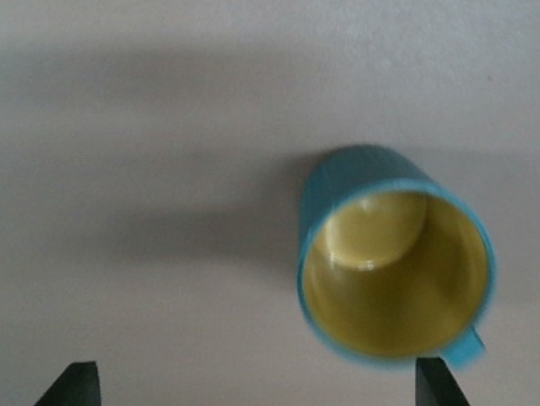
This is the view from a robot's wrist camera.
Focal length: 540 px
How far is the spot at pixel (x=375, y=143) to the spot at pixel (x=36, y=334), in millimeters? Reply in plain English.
The Euclidean distance from the spot at pixel (x=375, y=143) to the spot at pixel (x=36, y=334) measures 243 millimetres.
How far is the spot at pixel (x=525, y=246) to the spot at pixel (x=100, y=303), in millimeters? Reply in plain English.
The Euclidean distance from the spot at pixel (x=525, y=246) to the spot at pixel (x=100, y=303) measures 263 millimetres.
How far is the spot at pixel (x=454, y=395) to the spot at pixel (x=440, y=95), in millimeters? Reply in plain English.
The Euclidean distance from the spot at pixel (x=454, y=395) to the spot at pixel (x=440, y=95) measures 206 millimetres.
